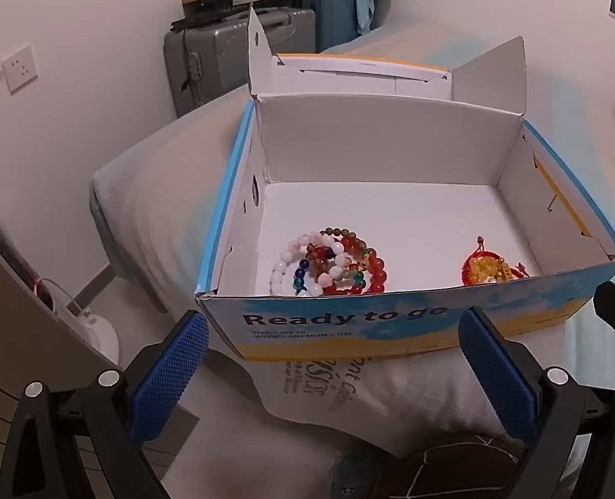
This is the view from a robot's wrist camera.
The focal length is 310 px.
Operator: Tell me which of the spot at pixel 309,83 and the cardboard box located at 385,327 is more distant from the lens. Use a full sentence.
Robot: Ranking the spot at pixel 309,83 and the cardboard box located at 385,327 by depth, the farther comes out as the spot at pixel 309,83.
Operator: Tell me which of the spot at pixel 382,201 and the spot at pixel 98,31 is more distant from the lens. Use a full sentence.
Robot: Ranking the spot at pixel 382,201 and the spot at pixel 98,31 by depth, the farther comes out as the spot at pixel 98,31.
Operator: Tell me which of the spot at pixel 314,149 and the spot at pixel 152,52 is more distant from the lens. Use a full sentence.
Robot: Ranking the spot at pixel 314,149 and the spot at pixel 152,52 by depth, the farther comes out as the spot at pixel 152,52.
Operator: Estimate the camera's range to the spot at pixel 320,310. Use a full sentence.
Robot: The z-distance from the camera to the spot at pixel 320,310 is 16.9 cm.
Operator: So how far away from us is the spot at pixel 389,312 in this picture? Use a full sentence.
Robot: The spot at pixel 389,312 has a depth from the camera of 17.6 cm.
